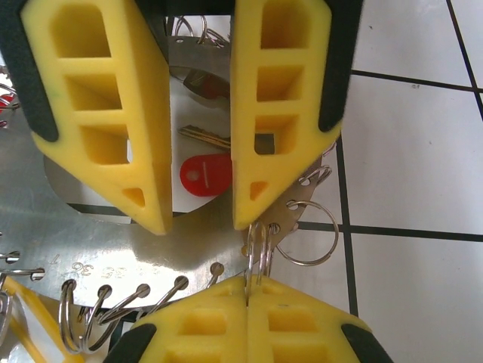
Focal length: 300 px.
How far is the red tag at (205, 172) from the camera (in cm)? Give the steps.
True span ≈ 2.1 cm
Edges: (203, 155), (208, 196)
Apparent span = √((208 - 203)² + (196 - 155)²) = 41 px
Distance from the camera = focal length · true span / apparent span = 300 · 2.1 / 41 = 15.4 cm
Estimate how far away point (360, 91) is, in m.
0.179
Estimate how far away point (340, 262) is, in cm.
14.0
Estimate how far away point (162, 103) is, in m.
0.088
